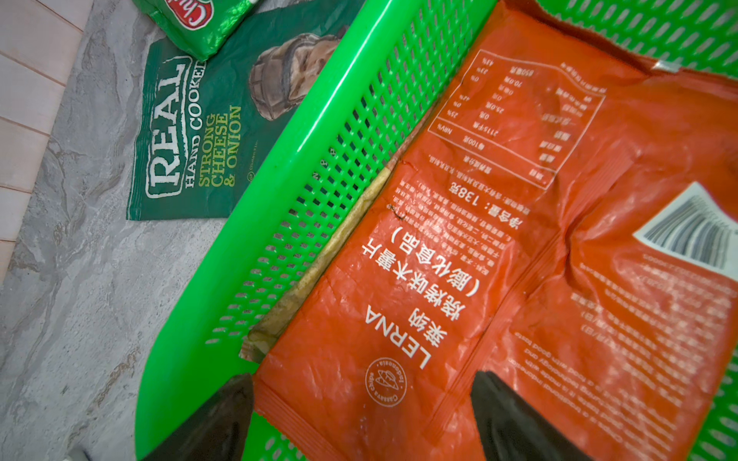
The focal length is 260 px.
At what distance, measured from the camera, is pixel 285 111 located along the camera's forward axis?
0.220m

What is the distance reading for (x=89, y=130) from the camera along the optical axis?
298 millimetres

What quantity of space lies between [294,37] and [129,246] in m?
0.252

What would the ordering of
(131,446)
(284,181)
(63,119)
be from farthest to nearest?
(63,119)
(131,446)
(284,181)

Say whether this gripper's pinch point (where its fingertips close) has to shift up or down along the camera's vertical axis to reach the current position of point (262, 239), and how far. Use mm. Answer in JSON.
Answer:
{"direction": "up", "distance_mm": 48}

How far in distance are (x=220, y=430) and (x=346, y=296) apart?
93 mm

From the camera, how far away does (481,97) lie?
0.493 ft

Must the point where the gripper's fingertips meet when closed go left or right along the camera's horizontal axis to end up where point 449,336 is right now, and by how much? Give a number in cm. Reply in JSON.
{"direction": "right", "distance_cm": 4.9}

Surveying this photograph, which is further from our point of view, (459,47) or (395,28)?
(459,47)

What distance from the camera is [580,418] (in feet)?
0.407

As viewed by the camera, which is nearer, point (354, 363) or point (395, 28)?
point (395, 28)

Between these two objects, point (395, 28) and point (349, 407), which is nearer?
point (395, 28)

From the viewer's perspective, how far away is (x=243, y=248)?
0.404ft

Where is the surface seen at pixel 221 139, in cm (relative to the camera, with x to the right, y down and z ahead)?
(-13.1, -8.4, 24.0)

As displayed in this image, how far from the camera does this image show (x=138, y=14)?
11.80 inches

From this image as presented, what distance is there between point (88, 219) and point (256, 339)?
0.278 m

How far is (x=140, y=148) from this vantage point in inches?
10.70

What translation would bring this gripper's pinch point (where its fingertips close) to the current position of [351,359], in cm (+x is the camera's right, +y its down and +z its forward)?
(-0.7, 1.9, 5.9)

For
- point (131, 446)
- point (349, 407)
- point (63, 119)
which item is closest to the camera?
point (349, 407)

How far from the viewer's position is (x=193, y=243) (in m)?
0.243

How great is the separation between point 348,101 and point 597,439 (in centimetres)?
18.9

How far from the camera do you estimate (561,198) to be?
131 millimetres

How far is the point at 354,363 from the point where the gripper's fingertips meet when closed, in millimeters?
63

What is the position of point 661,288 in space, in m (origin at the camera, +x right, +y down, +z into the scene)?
(0.137, 0.023, 0.118)

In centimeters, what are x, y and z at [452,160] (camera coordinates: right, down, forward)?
(5.4, -4.2, 15.4)

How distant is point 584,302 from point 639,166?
0.067 metres

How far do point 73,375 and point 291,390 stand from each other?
27.7cm
